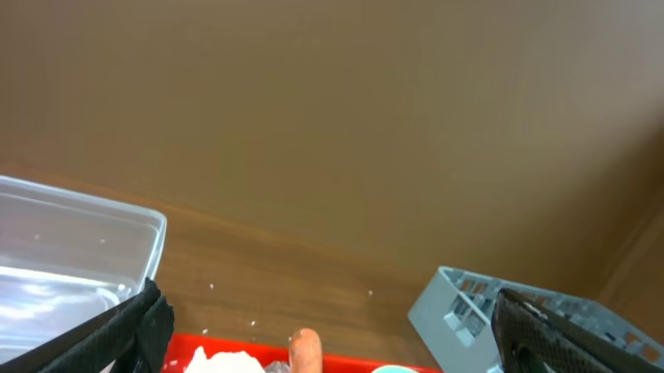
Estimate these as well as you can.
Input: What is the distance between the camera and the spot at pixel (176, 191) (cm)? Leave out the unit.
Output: 59.3
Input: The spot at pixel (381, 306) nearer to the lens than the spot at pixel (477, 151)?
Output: Yes
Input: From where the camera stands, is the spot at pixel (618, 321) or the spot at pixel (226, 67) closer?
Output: spot at pixel (226, 67)
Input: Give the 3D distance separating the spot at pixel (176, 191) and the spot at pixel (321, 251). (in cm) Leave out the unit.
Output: 29.0
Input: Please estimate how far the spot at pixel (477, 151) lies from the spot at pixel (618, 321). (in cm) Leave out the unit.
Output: 46.9
